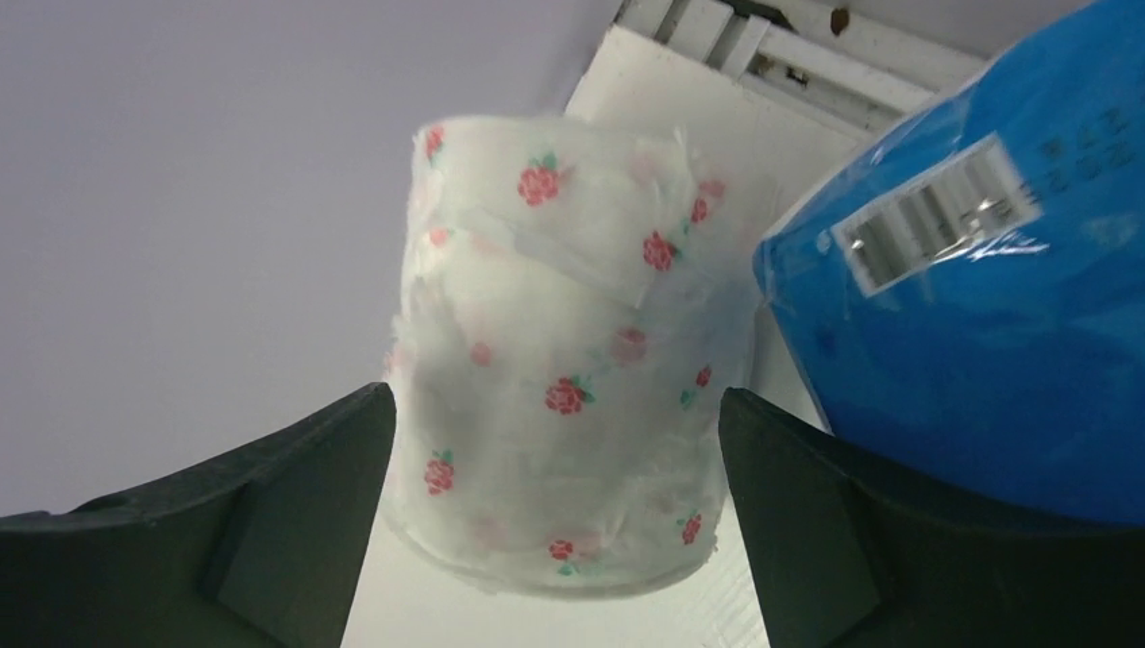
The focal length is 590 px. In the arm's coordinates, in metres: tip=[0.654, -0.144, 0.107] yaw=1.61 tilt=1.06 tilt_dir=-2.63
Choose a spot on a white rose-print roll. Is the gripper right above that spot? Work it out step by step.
White rose-print roll: pixel (567, 365)
Spot straight below the gripper: (556, 394)
Gap right in the picture ~ 0.011 m
Gap up in the picture ~ 0.008 m
Picture right, in the arm's axes = (cos(yaw), sin(yaw)) = (cos(1.61), sin(1.61)) = (-0.039, 0.999)
Picture up, in the arm's axes = (-sin(yaw), cos(yaw)) = (-0.999, -0.039)
Move = gap right * picture right + gap up * picture up = 0.011 * (-0.039, 0.999) + 0.008 * (-0.999, -0.039) = (-0.008, 0.011) m
New position = tip + move = (0.654, -0.144) + (-0.008, 0.011) = (0.646, -0.133) m
Distance to move = sqrt((-0.008)**2 + 0.011**2) = 0.014 m
Lined up (within 0.02 m)? 0.014 < 0.02, so yes
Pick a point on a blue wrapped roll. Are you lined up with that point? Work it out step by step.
Blue wrapped roll: pixel (972, 311)
Spot straight below the gripper: (556, 394)
Gap right in the picture ~ 0.089 m
Gap up in the picture ~ 0.019 m
Picture right, in the arm's axes = (cos(yaw), sin(yaw)) = (cos(1.61), sin(1.61)) = (-0.039, 0.999)
Picture up, in the arm's axes = (-sin(yaw), cos(yaw)) = (-0.999, -0.039)
Move = gap right * picture right + gap up * picture up = 0.089 * (-0.039, 0.999) + 0.019 * (-0.999, -0.039) = (-0.022, 0.088) m
New position = tip + move = (0.654, -0.144) + (-0.022, 0.088) = (0.632, -0.056) m
Distance to move = sqrt((-0.022)**2 + 0.088**2) = 0.091 m
Lined up (within 0.02 m)? 0.091 >= 0.02, so no
